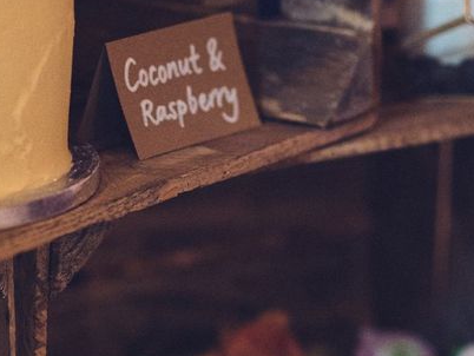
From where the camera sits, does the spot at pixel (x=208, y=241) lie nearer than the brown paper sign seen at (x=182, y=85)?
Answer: Nope
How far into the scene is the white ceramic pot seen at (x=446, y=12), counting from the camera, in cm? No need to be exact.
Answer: That's 135 cm.
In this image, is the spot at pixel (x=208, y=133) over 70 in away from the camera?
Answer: Nope
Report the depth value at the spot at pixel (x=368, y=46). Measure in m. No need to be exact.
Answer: 1.26 m, roughly.
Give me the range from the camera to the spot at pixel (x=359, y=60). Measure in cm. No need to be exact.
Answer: Its depth is about 126 cm.
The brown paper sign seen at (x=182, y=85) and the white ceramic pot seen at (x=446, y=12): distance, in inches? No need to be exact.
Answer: Around 9 in, point to point.
